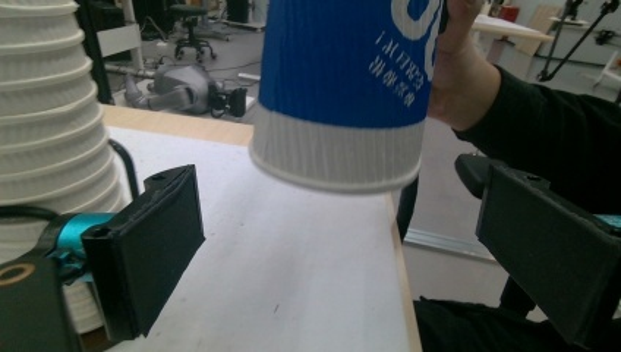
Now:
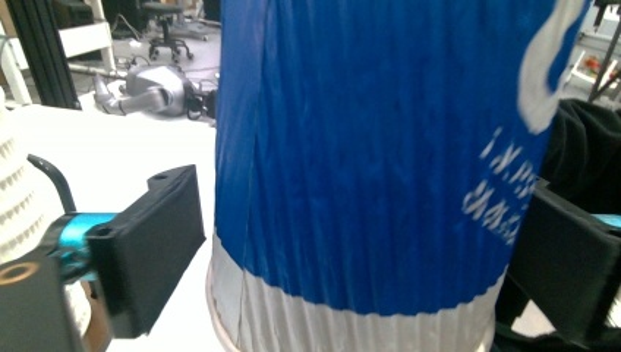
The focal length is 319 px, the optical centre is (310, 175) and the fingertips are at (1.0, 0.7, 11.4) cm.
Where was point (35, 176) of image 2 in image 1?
[111, 155]
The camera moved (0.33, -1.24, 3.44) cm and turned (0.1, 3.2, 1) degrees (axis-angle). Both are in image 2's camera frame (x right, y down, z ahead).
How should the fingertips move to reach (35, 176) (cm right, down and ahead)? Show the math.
Match in image 1: (111, 155)
Lens distortion: small
Without the rotation = (111, 155) rotated by (-0.1, -3.2, -1) degrees = (85, 159)
Parallax in x = 85 - 35 = 50 px
Pixels from centre = 85 - 310 = -225 px
Depth = (focal length * move right - pixels from centre * move ahead) / parallax = (319 * 0.33 - (-225) * 3.44) / 50 = (105.27 - (-774)) / 50 = 879.27 / 50 = 17.6 cm
Right of the camera = (x - centre x) * depth / focal length = (35 - 310) * 17.6 / 319 = -15.2 cm
Down from the camera = (y - centre y) * depth / focal length = (176 - 175) * 17.6 / 319 = 0.1 cm
From the fingertips = (right, down, depth) - fingertips = (-15.2, 0.1, 17.6) - (1.0, 0.7, 11.4) = (-16.2, -0.6, 6.2) cm
Would closing now pinch that exact spot? no
